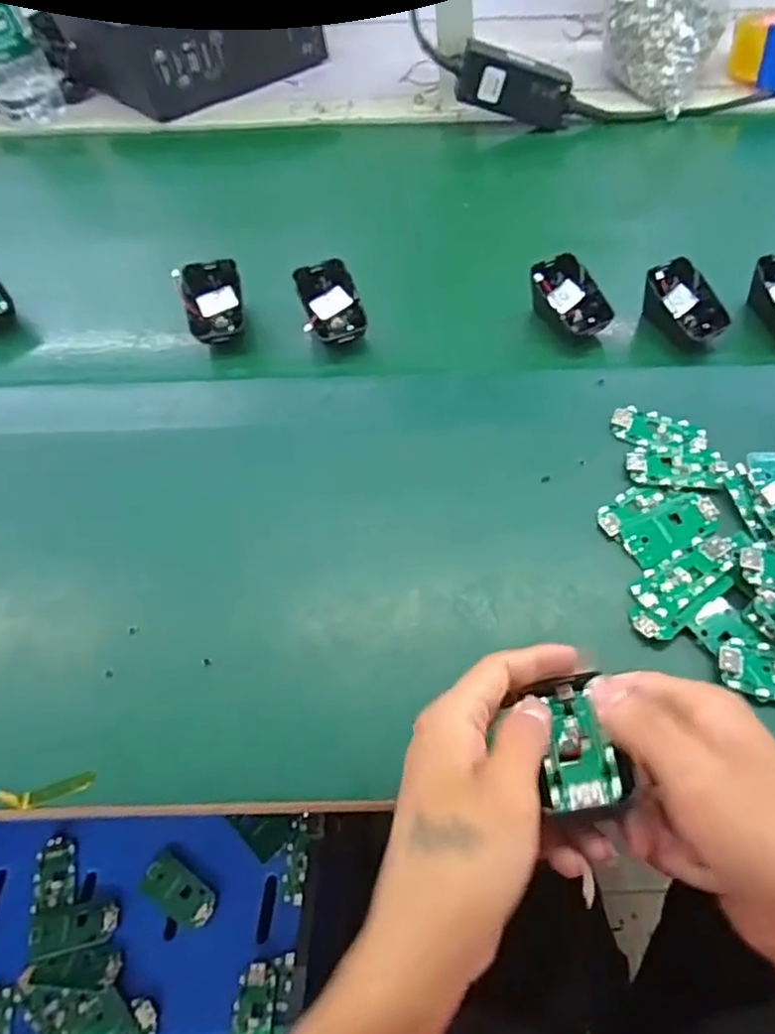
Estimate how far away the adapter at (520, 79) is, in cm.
67.3
